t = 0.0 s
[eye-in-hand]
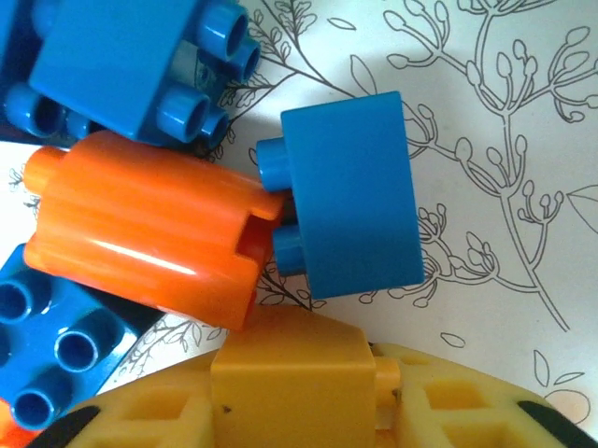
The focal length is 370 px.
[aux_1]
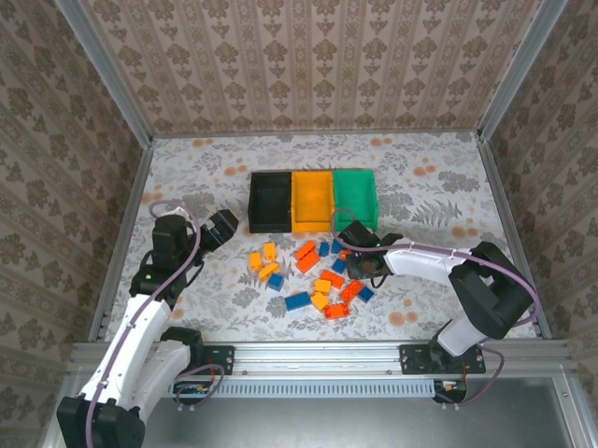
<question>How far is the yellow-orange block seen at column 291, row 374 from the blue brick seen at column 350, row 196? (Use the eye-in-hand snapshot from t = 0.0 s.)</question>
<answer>3.2 cm</answer>
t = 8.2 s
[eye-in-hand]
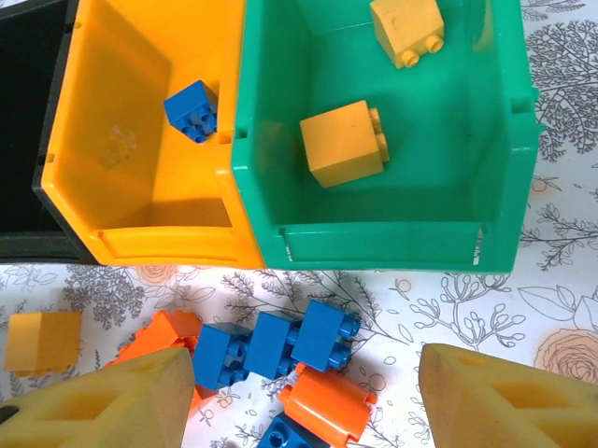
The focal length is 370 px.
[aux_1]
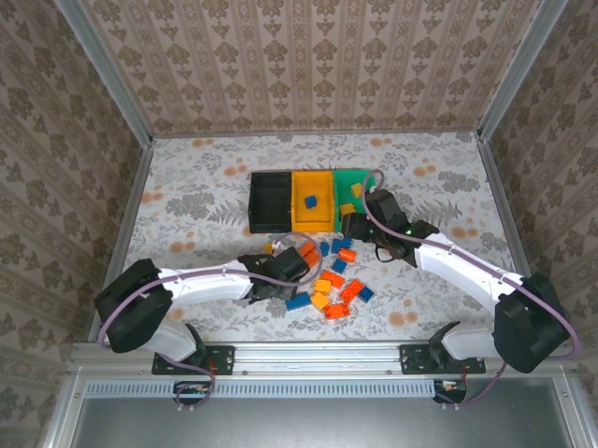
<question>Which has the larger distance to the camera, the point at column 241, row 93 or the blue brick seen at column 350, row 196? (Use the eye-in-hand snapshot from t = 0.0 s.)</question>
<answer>The point at column 241, row 93</answer>
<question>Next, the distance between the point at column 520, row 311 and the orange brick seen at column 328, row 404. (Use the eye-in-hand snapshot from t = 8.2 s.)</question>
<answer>10.8 cm</answer>
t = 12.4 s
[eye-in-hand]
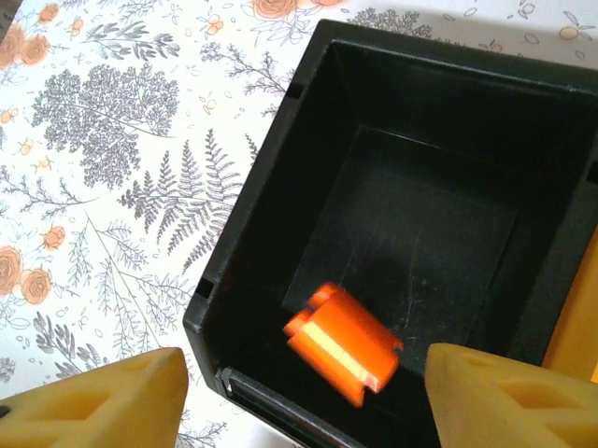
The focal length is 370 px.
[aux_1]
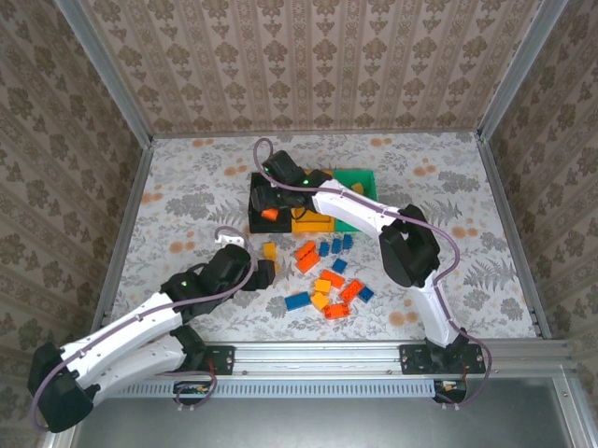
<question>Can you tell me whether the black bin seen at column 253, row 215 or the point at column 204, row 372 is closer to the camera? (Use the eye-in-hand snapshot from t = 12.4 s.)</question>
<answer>The black bin seen at column 253, row 215</answer>
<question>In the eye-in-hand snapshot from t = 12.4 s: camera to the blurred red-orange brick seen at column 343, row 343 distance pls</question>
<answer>15.2 cm</answer>
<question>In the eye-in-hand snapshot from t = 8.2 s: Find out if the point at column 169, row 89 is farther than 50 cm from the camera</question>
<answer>No</answer>
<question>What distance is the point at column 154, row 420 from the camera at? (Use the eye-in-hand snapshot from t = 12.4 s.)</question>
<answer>7.5 cm</answer>
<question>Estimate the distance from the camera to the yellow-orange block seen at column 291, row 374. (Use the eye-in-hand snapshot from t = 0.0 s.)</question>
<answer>6.4 cm</answer>
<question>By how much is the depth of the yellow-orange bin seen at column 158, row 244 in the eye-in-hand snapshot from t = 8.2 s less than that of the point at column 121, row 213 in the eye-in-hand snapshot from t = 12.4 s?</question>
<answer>5.1 cm</answer>
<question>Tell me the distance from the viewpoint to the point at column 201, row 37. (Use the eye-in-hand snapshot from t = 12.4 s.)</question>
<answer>27.7 cm</answer>
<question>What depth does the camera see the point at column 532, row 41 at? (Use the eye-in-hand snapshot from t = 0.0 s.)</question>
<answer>8.4 cm</answer>
